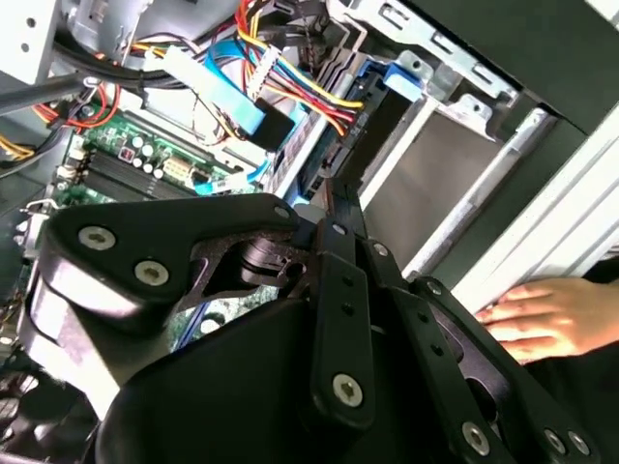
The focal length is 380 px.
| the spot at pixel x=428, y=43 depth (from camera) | 15 centimeters |
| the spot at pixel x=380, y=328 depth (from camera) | 10 centimeters |
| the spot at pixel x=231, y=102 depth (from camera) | 12 centimeters |
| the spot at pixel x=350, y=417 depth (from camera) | 6 centimeters |
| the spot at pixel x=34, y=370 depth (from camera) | 33 centimeters |
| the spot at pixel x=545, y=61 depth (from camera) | 15 centimeters |
